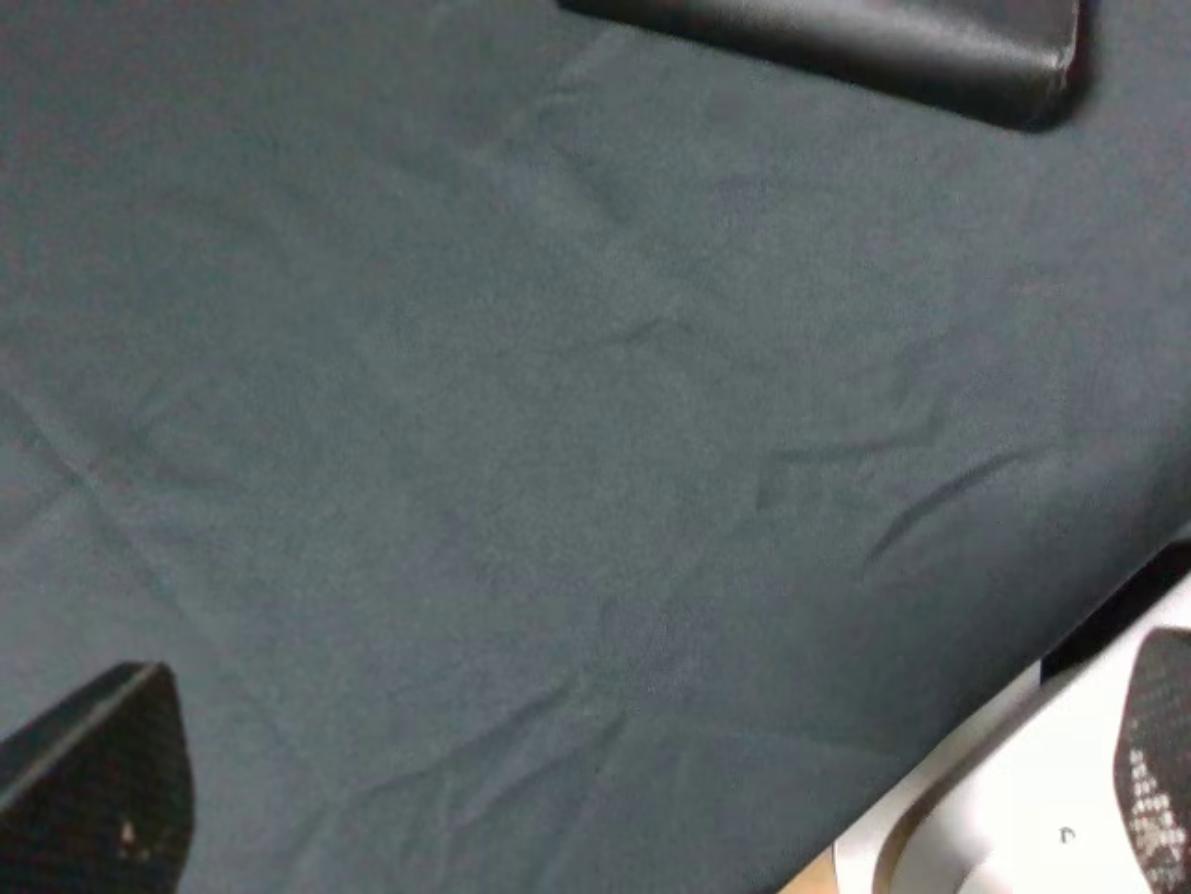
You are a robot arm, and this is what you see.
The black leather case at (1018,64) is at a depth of 35.8 cm.
